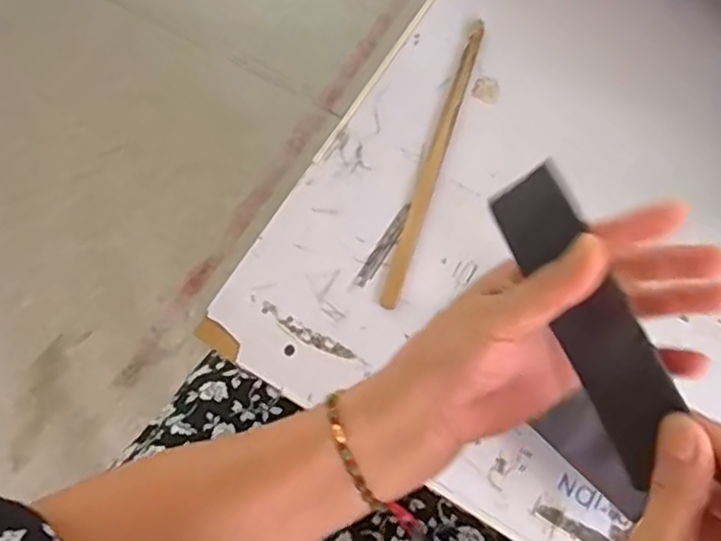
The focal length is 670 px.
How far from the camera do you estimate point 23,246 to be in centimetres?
146.0

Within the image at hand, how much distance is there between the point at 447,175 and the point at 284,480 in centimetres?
29.2

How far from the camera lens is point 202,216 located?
1.341 meters

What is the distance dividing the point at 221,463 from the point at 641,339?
0.676 ft

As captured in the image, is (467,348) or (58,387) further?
(58,387)

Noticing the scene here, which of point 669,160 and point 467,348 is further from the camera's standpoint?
point 669,160

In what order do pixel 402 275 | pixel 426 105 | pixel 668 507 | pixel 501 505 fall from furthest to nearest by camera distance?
pixel 426 105
pixel 402 275
pixel 501 505
pixel 668 507

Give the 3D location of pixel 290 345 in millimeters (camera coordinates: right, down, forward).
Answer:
(-51, 56, 506)

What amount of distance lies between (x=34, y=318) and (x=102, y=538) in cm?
119.8

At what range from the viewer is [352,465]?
0.329 m

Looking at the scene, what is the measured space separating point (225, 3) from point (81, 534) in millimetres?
1557

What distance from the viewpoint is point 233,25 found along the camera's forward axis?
1.683 m

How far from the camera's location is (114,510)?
345 mm

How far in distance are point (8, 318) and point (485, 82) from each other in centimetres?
124.5

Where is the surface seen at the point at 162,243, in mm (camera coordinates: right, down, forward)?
(-392, -56, 1355)

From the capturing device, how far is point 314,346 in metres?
0.504

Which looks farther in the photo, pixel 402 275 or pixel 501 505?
pixel 402 275

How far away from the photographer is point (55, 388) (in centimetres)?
136.8

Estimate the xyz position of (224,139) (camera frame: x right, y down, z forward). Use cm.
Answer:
(-27.8, -27.0, 138.5)

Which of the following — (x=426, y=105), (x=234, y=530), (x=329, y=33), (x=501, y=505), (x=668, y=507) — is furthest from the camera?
(x=329, y=33)

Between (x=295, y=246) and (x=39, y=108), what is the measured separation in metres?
1.190

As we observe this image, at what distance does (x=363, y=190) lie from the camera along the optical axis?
1.779 feet

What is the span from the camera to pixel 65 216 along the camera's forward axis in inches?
56.75
